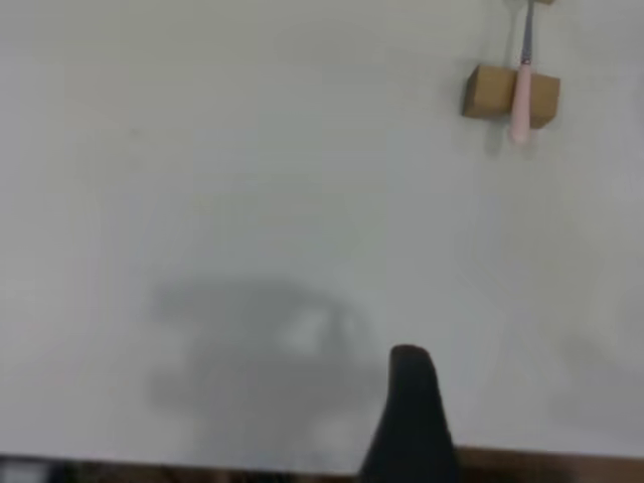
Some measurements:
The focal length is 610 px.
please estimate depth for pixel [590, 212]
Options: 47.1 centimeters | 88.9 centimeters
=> 47.1 centimeters
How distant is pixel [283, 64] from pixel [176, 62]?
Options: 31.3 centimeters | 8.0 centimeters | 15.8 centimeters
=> 8.0 centimeters
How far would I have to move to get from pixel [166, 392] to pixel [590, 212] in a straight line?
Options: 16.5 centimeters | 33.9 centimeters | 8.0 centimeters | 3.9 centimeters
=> 33.9 centimeters
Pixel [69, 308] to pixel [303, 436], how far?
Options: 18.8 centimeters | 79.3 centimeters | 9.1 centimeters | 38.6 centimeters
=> 18.8 centimeters
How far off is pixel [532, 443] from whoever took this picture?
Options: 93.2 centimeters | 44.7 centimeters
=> 44.7 centimeters
